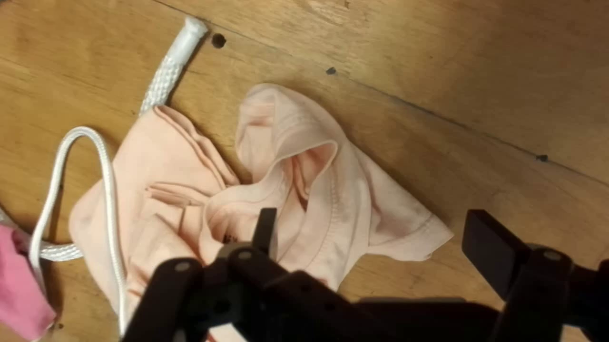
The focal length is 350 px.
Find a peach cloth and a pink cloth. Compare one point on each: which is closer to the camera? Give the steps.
Peach cloth: pixel (349, 215), depth: about 21.8 cm
Pink cloth: pixel (26, 311), depth: about 30.8 cm
Depths: 21.8 < 30.8
Closer: peach cloth
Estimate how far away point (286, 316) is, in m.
0.089
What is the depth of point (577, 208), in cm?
22.4
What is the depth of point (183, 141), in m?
0.242
